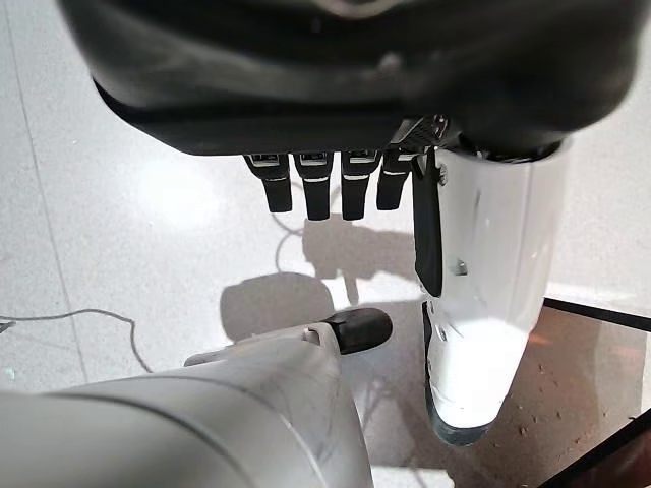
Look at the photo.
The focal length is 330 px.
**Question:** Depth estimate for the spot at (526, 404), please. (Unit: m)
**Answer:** about 0.551 m

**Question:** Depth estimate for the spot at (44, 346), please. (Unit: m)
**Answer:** about 0.532 m

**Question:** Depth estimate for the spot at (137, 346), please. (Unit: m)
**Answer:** about 0.535 m

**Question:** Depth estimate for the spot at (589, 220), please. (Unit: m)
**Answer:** about 0.627 m

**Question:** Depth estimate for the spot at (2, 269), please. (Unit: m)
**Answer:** about 0.548 m

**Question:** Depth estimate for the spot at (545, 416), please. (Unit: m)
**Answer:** about 0.549 m

